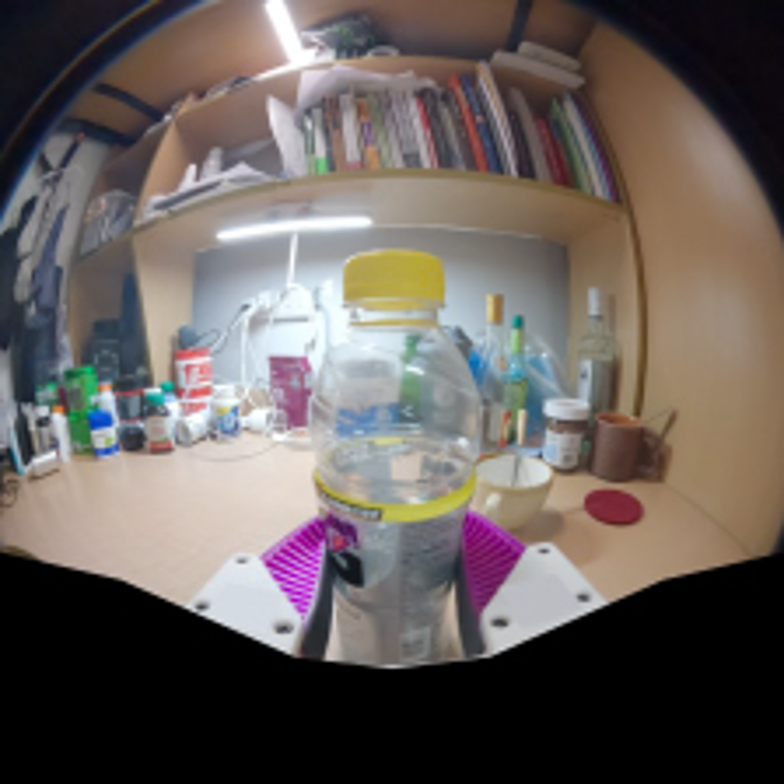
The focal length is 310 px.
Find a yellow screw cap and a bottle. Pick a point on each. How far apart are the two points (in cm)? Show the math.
Yellow screw cap: pixel (376, 278), depth ≈ 9.3 cm
Bottle: pixel (397, 404), depth ≈ 8.8 cm
Difference in the image plane ≈ 4.0 cm
Depth difference = 9.3 - 8.8 = 0.5 cm
Straight-line distance = √(difference in the image plane² + depth difference²) = √(4.0² + 0.5²) = 4.0 cm
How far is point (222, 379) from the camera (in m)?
0.783
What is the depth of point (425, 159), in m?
0.415
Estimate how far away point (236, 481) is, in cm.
39.6
